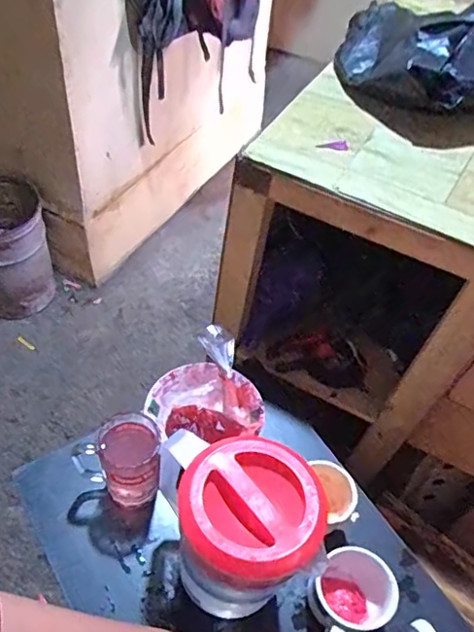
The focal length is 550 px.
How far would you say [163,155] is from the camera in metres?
2.077

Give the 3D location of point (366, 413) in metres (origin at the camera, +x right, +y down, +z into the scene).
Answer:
(0.186, 0.148, 0.818)

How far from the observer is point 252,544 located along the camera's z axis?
434 mm

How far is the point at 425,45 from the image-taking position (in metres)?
0.718

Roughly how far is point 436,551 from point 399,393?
241 millimetres

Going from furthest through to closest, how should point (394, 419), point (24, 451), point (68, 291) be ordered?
1. point (68, 291)
2. point (24, 451)
3. point (394, 419)

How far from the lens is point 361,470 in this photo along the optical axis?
36.25 inches

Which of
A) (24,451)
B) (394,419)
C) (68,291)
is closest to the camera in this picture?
(394,419)

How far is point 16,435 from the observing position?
159.0cm

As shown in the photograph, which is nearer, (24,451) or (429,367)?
(429,367)

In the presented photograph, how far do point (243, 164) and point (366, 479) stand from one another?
0.566 metres

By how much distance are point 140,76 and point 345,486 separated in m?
1.444

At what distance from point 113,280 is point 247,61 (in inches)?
35.58

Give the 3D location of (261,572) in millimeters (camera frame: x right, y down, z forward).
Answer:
(20, 210, 428)

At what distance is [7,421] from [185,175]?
1184mm

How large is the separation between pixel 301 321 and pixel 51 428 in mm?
1049

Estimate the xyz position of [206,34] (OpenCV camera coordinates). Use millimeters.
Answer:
(-103, -799, 1729)

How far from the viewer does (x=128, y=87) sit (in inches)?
66.12

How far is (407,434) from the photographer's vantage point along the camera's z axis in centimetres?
84.5

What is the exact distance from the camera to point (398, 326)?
0.906 m

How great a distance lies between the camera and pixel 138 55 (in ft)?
5.387

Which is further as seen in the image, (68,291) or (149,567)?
(68,291)

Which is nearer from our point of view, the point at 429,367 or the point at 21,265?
the point at 429,367
